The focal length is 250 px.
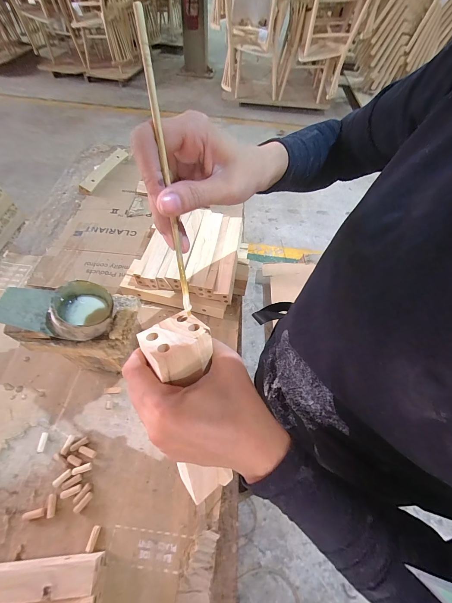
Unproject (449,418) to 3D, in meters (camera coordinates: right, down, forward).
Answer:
(0.120, 0.063, 0.142)

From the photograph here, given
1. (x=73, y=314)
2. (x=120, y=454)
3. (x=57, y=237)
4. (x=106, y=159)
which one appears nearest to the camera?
(x=73, y=314)

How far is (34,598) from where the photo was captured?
331 mm

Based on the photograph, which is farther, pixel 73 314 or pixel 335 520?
pixel 73 314

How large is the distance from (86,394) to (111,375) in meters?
0.055

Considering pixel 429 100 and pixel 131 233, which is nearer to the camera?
pixel 429 100

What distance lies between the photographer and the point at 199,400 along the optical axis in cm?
19.1

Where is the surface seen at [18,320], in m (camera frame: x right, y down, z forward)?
(-0.301, 0.027, 0.361)

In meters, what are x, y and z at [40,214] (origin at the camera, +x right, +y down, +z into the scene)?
(-0.570, -0.269, 0.755)

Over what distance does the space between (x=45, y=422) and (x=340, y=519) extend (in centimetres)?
50.3

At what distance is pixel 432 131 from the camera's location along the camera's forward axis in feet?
0.617

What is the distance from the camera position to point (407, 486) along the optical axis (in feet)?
0.839

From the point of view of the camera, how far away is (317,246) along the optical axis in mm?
1788

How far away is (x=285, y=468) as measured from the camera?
192mm

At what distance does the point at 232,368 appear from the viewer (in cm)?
20.9

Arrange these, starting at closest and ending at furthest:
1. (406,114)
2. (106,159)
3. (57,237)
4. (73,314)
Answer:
(406,114), (73,314), (57,237), (106,159)

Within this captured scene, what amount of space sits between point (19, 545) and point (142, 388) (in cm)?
42.8

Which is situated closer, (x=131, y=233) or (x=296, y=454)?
(x=296, y=454)

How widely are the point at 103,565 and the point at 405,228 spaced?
56.5 cm

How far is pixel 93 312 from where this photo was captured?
15.69 inches

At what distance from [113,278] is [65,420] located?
32.6cm

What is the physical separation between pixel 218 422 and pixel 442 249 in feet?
0.624

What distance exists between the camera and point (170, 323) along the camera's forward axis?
22.0 centimetres
